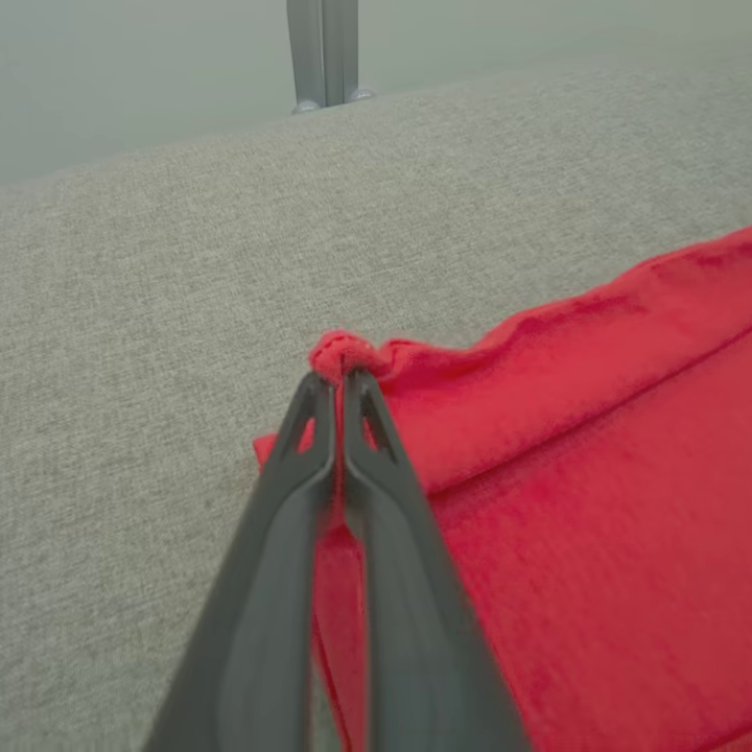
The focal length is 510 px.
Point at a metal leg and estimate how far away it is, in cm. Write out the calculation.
Pixel: (323, 52)
Edge pixels: (291, 55), (357, 55)
Size in pixels = 357 − 291 = 66 px
Actual size ≈ 7.3 cm
Distance = focal length × actual size ÷ size in pixels = 510 × 7.3 ÷ 66 = 56.4 cm
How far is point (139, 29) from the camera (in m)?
0.468
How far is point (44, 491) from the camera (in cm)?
13.6
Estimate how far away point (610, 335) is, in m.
0.150
